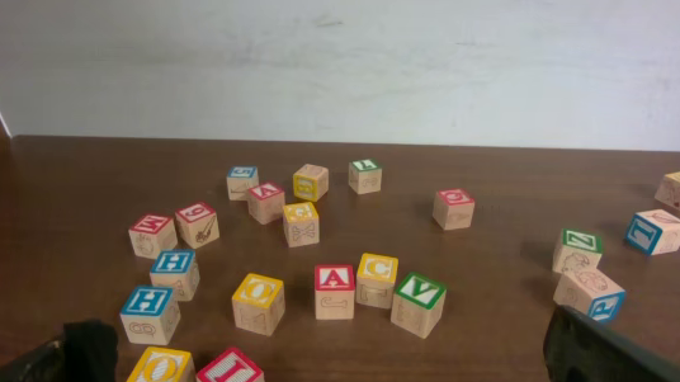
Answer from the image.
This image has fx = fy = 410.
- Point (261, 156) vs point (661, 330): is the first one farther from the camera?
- yes
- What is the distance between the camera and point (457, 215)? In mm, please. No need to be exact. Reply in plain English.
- The distance between the lens and point (457, 215) is 425 mm.
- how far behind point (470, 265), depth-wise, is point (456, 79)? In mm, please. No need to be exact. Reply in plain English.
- The extra depth of point (456, 79) over point (470, 265) is 190 mm.
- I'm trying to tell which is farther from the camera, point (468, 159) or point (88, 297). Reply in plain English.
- Of point (468, 159) and point (88, 297), the more remote from the camera is point (468, 159).
